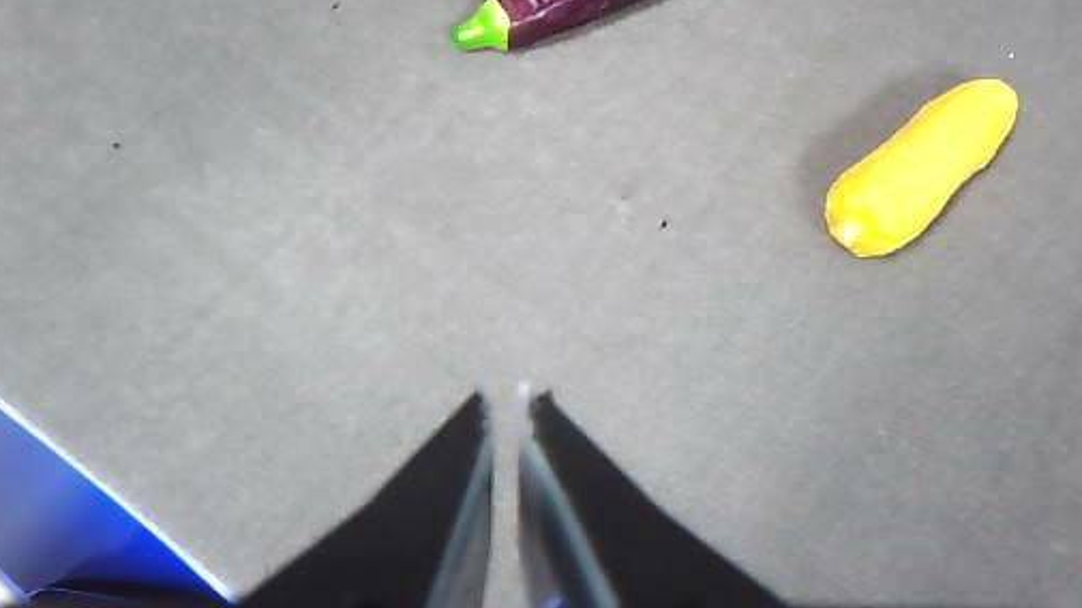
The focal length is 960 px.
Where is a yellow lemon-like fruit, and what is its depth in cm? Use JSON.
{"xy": [883, 200], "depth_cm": 45.3}
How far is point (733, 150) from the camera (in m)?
0.504
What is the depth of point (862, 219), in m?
0.455
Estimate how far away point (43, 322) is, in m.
0.437
